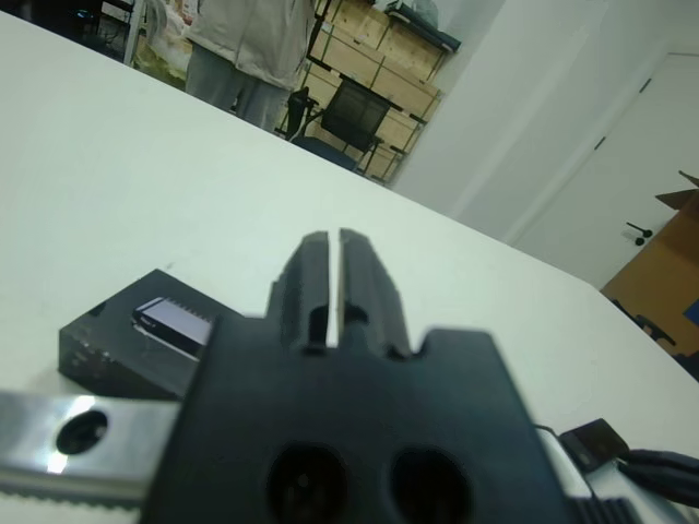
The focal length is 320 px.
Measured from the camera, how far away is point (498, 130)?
1948mm

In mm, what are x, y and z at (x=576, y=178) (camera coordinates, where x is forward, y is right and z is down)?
(1978, 1513, -529)

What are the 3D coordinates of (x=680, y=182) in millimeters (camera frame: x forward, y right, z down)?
(1442, 1627, -378)

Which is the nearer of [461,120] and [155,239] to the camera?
[155,239]

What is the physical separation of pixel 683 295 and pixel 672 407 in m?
1.314

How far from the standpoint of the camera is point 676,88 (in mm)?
1598

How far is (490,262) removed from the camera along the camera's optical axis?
528 millimetres

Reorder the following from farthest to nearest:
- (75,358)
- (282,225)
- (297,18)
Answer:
1. (297,18)
2. (282,225)
3. (75,358)

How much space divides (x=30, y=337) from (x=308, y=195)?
1.018ft

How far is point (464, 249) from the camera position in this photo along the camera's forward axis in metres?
0.518

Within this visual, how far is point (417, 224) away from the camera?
0.520 meters

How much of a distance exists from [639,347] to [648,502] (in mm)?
411

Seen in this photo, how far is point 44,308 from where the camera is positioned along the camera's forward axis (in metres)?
0.140

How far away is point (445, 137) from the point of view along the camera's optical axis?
1984mm

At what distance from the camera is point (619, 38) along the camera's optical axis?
5.572 feet

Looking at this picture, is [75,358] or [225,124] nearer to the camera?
[75,358]

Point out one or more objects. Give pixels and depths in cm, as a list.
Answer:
- lid (130, 340): 11.8 cm

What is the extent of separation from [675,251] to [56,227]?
1993mm
